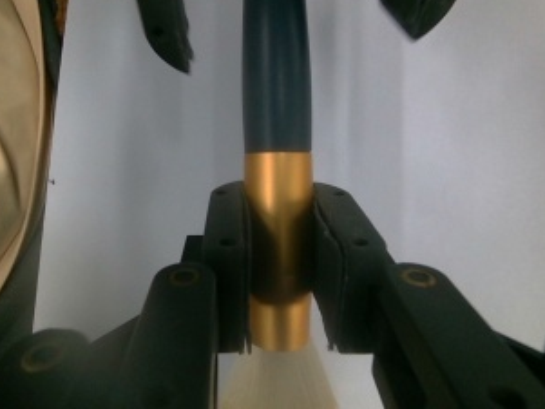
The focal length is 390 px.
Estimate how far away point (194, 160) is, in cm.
15.9
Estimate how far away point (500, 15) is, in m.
0.149
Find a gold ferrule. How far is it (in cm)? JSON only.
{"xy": [277, 171], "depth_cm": 8.7}
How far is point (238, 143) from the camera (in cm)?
15.7
